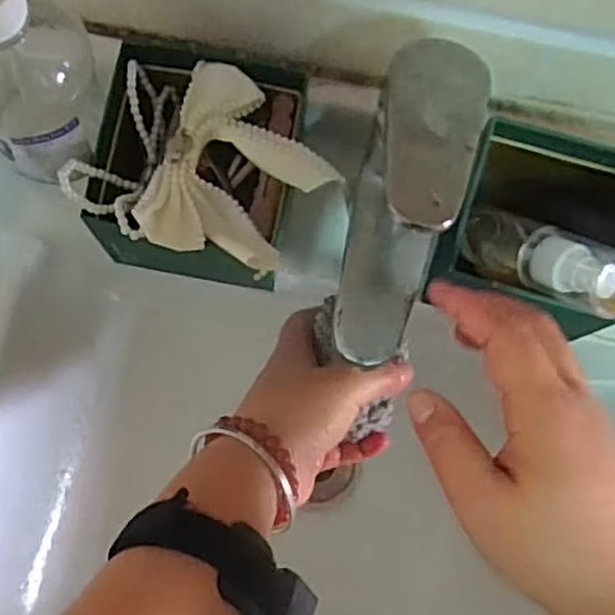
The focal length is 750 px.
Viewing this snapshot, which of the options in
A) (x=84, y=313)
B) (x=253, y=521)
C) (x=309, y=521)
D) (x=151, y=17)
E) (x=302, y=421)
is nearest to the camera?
(x=253, y=521)

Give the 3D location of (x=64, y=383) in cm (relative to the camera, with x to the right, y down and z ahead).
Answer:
(-16.0, 5.0, 48.4)

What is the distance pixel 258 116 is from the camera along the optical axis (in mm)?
416

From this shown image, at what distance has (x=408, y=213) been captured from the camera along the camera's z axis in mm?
275

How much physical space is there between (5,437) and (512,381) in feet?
1.014

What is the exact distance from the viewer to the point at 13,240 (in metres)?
0.454

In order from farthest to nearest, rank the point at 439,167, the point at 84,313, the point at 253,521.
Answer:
1. the point at 84,313
2. the point at 253,521
3. the point at 439,167

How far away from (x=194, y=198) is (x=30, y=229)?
143 millimetres

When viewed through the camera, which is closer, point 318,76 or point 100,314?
point 318,76

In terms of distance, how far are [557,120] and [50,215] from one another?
0.308 m

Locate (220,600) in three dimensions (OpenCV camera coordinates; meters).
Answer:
(-0.035, 0.116, 0.294)

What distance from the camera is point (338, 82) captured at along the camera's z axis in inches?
17.56

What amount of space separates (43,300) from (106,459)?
0.119 meters

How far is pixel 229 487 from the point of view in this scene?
338mm

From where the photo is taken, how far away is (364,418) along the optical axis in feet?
1.400

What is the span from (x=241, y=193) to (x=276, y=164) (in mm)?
58

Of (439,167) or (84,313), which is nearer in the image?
(439,167)

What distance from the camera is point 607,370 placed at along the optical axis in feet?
1.634

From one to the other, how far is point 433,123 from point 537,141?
138 mm

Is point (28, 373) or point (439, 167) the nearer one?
point (439, 167)

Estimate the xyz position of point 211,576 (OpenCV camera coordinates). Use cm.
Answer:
(-3.9, 10.9, 29.9)

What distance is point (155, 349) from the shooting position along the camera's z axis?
0.536 meters

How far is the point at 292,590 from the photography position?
1.169 feet
